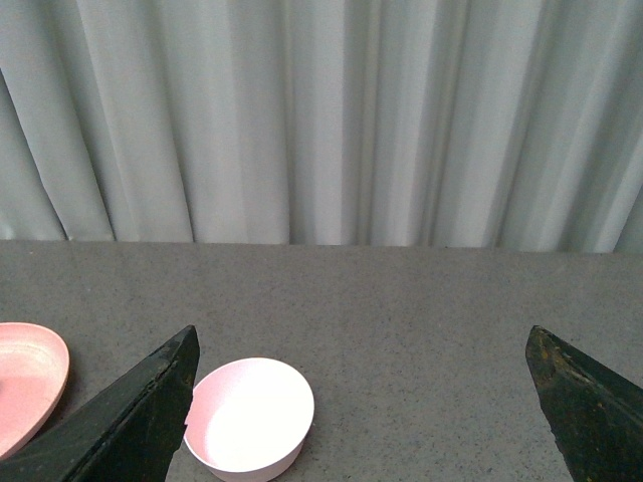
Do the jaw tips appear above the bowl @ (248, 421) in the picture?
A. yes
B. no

A

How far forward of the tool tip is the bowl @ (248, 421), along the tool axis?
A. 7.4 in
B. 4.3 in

A

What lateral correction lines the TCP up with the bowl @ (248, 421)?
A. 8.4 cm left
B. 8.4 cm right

A

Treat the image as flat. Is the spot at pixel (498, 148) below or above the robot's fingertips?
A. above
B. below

A

